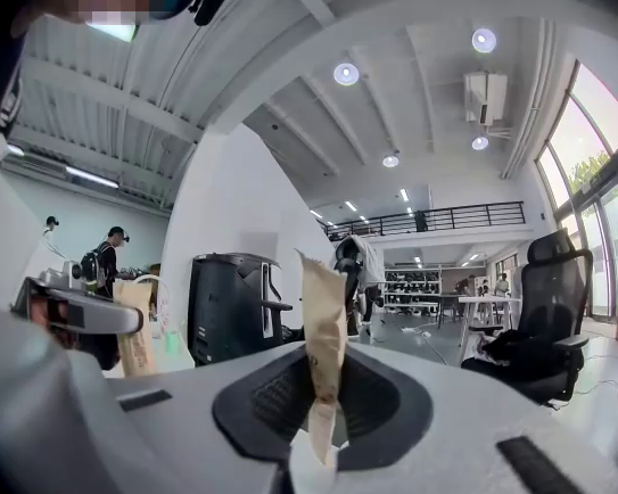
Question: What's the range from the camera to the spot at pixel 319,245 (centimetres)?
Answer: 418.3 centimetres

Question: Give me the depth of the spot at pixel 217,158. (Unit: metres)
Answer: 1.544 metres

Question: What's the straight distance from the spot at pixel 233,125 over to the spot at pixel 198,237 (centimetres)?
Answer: 115.8 centimetres

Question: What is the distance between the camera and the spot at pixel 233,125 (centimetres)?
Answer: 150.3 centimetres

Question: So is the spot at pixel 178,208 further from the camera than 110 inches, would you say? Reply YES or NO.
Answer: NO

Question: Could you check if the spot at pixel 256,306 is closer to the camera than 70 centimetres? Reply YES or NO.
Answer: NO

